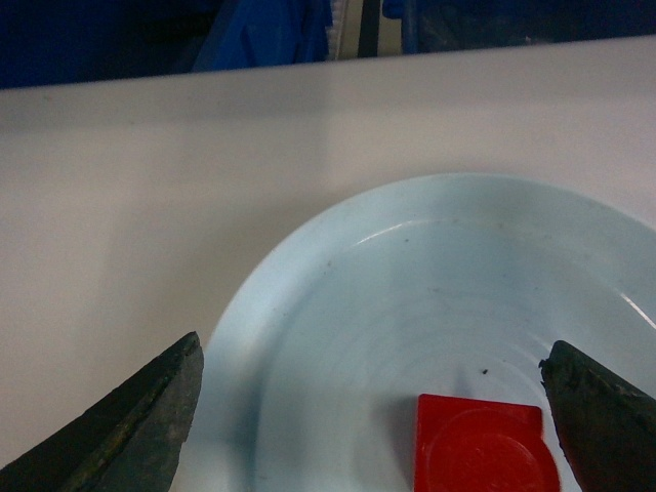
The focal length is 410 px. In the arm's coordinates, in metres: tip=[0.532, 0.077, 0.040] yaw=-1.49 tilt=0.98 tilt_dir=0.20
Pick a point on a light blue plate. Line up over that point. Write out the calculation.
Light blue plate: at (434, 284)
Spot straight below the gripper: (378, 377)
Gap right in the image: about 0.022 m
Gap up in the image: about 0.032 m
Image right, in the arm's axes = (cos(yaw), sin(yaw)) = (cos(-1.49), sin(-1.49)) = (0.081, -0.997)
Image up, in the arm's axes = (-sin(yaw), cos(yaw)) = (0.997, 0.081)
Move = gap right * image right + gap up * image up = 0.022 * (0.081, -0.997) + 0.032 * (0.997, 0.081) = (0.034, -0.019) m
Target = tip + move = (0.532, 0.077) + (0.034, -0.019) = (0.566, 0.058) m
Distance to move = sqrt(0.034^2 + (-0.019)^2) = 0.039 m
Lined up to begin with (within 0.02 m)? 0.039 >= 0.02, so no
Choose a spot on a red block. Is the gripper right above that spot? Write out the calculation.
Red block: at (477, 445)
Spot straight below the gripper: (378, 377)
Gap right in the image: about 0.024 m
Gap up in the image: about -0.022 m
Image right, in the arm's axes = (cos(yaw), sin(yaw)) = (cos(-1.49), sin(-1.49)) = (0.081, -0.997)
Image up, in the arm's axes = (-sin(yaw), cos(yaw)) = (0.997, 0.081)
Move = gap right * image right + gap up * image up = 0.024 * (0.081, -0.997) + (-0.022) * (0.997, 0.081) = (-0.020, -0.026) m
Target = tip + move = (0.532, 0.077) + (-0.020, -0.026) = (0.512, 0.051) m
Distance to move = sqrt((-0.020)^2 + (-0.026)^2) = 0.033 m
Lined up (within 0.02 m)? 0.033 >= 0.02, so no
